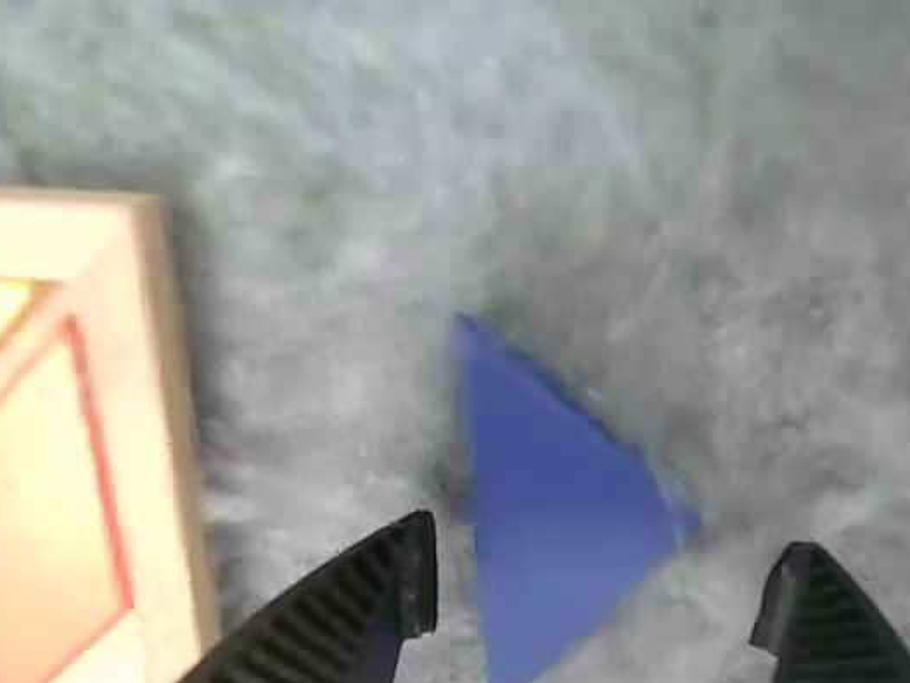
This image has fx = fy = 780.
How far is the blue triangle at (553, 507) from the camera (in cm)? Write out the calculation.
True size ≈ 3.0 cm
Opposite edges: (472, 515), (681, 496)
Size in the image = √((681 - 472)² + (515 - 496)²) = 210 px
Depth = focal length · true size / size in the image = 780 · 3.0 / 210 = 11.1 cm
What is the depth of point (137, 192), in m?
0.109
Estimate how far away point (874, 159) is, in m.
0.103
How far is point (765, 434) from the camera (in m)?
0.121
